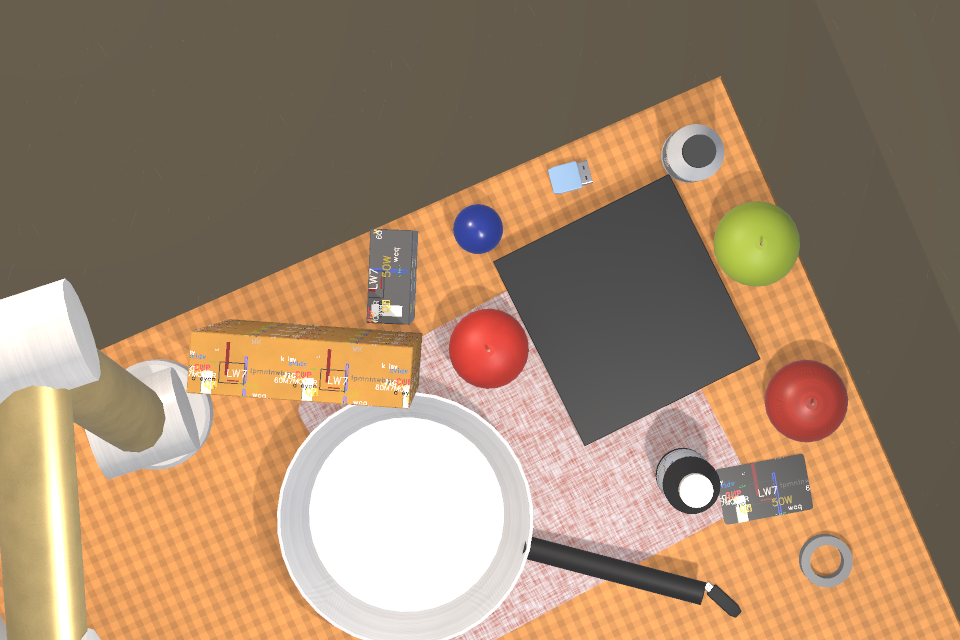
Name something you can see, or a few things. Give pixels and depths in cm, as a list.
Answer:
- plug (723, 600): 230.3 cm
- bottle (687, 481): 215.6 cm

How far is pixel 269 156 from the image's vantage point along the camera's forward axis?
3.222m

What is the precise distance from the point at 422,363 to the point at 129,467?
309 millimetres

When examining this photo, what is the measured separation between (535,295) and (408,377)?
309 mm

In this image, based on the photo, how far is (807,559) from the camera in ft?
7.516

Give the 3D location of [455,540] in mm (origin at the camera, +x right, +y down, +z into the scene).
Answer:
(-23, 210, 2304)

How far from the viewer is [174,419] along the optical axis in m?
2.138

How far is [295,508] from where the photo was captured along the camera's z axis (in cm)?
228.3

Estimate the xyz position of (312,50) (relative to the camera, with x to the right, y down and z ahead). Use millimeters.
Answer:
(-223, -358, 3217)

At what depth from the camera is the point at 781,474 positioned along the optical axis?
2305mm

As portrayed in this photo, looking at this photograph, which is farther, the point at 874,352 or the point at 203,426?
the point at 874,352

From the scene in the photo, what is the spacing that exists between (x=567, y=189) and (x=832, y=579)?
1.465 feet

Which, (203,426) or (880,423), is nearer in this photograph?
(203,426)

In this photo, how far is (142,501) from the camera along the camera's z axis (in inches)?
90.90

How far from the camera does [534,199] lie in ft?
7.543

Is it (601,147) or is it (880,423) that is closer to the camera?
(601,147)

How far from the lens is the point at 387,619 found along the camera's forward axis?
2294 mm

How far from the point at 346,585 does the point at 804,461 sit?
1.483 feet
